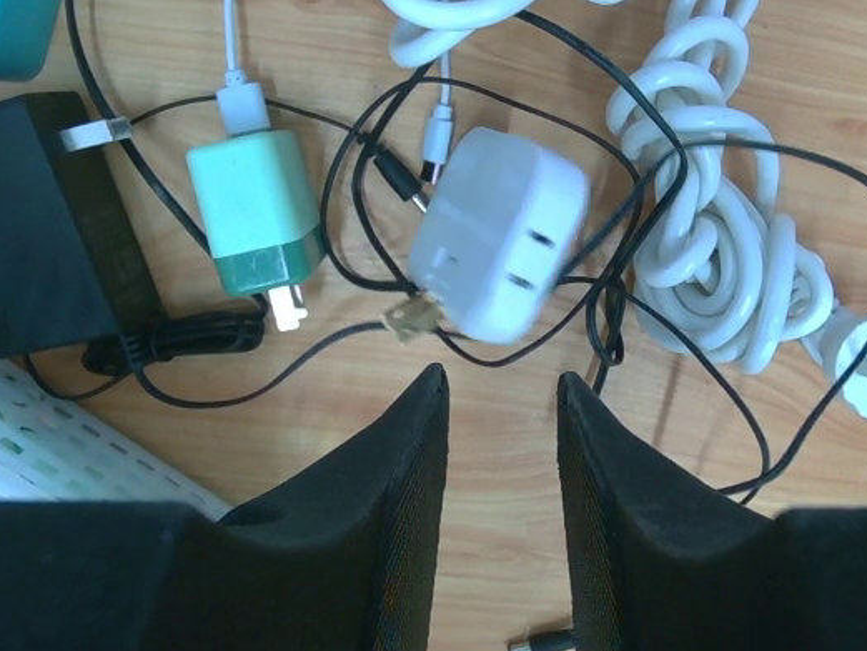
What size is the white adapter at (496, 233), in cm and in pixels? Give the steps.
Actual span: about 5.8 cm
Edge pixels: (456, 327), (536, 144)
Span in pixels = sqrt((536 - 456)^2 + (327 - 144)^2) = 200 px
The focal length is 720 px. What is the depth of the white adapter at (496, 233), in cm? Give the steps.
Distance = focal length * actual span / span in pixels = 720 * 5.8 / 200 = 20.9 cm
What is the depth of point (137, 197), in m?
0.24
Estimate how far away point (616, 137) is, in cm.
24.8
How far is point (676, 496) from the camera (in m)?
0.08
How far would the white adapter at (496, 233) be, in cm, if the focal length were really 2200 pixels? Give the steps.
Distance = focal length * actual span / span in pixels = 2200 * 5.8 / 200 = 63.8 cm
